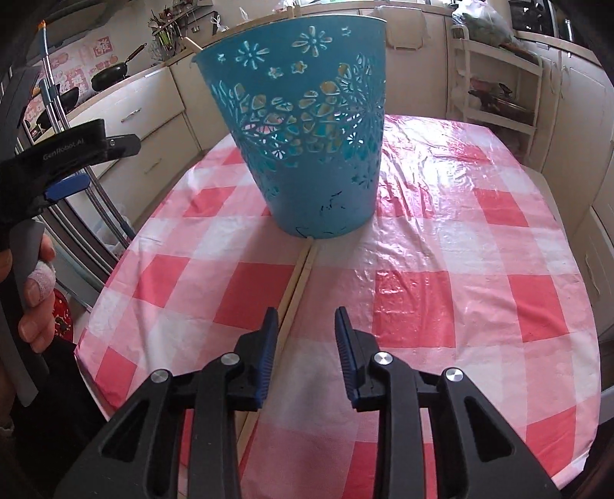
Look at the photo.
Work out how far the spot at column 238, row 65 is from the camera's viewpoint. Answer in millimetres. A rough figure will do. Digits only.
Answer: 85
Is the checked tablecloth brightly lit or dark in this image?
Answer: Bright
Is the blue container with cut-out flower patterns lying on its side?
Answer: No
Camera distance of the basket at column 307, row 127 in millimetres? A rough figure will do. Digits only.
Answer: 115
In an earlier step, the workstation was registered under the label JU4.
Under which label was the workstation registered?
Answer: The label JU4
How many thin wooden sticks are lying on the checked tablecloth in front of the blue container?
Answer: There are two thin wooden sticks lying on the tablecloth.
